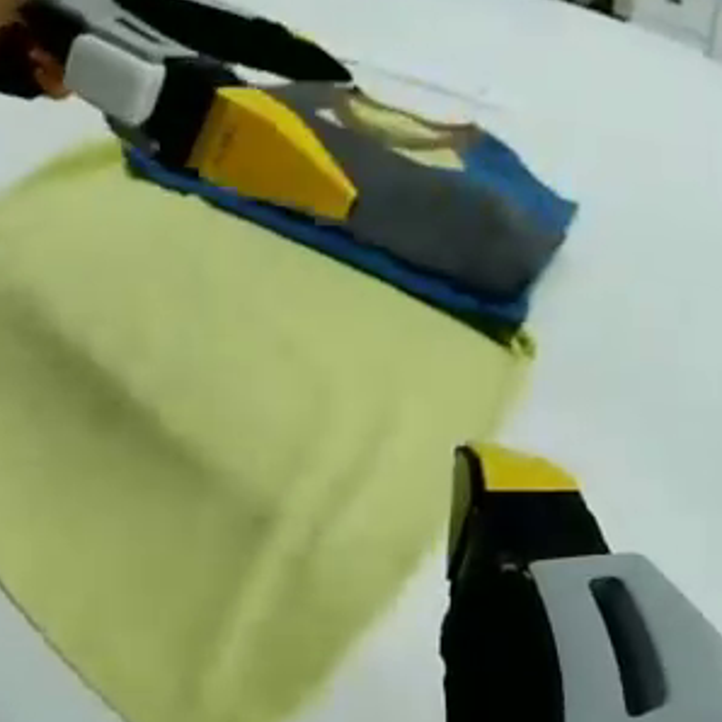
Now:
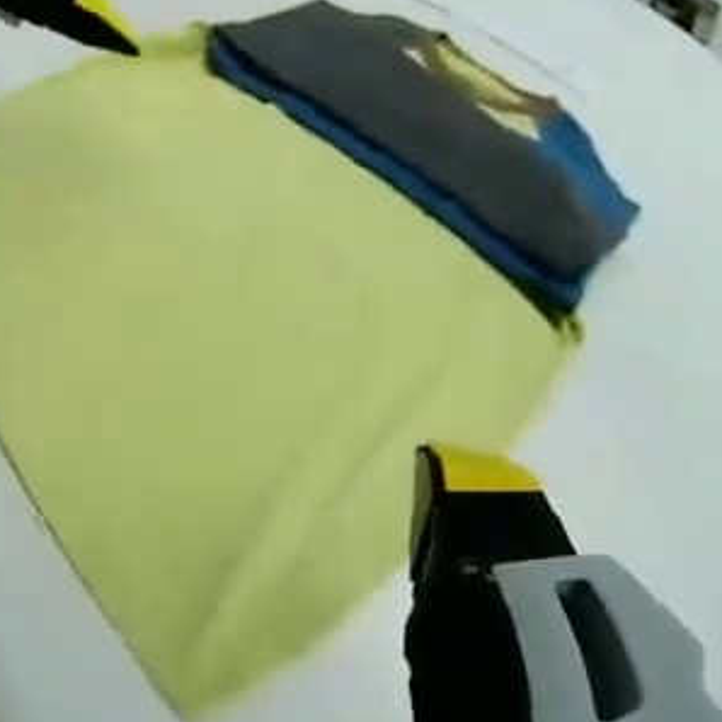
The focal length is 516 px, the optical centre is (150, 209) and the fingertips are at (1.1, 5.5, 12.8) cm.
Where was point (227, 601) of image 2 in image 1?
[223, 654]
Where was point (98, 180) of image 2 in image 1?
[37, 295]
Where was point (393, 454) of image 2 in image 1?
[362, 502]
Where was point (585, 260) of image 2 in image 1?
[525, 274]
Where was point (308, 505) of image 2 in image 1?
[287, 562]
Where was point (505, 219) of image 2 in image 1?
[436, 255]
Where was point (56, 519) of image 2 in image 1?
[44, 621]
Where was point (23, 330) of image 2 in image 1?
out of view
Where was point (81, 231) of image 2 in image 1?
[25, 347]
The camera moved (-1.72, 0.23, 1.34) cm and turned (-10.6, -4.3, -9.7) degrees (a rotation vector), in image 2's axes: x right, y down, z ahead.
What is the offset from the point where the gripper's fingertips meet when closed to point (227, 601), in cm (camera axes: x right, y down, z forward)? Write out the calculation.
Same point in image 1: (223, 654)
Lens distortion: too large to triangulate
Depth by eye: about 13.5 cm
Right of the camera: about 2.6 cm
Down from the camera: about 13.2 cm
From the fingertips = (right, down, depth) - fingertips = (2.6, 13.2, 13.5) - (1.1, 5.5, 12.8) = (1.5, 7.7, 0.7) cm
Between the fingers? no
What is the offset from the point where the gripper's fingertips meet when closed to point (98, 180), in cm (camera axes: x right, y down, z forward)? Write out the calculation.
Same point in image 1: (37, 295)
Lens distortion: too large to triangulate
Depth by eye: about 28.5 cm
Right of the camera = (x - centre x) * depth / focal length = (98 - 150) * 28.5 / 516 = -2.9 cm
Down from the camera = (y - centre y) * depth / focal length = (180 - 209) * 28.5 / 516 = -1.6 cm
From the fingertips = (right, down, depth) - fingertips = (-2.9, -1.6, 28.5) - (1.1, 5.5, 12.8) = (-4.0, -7.1, 15.7) cm
Between the fingers? no
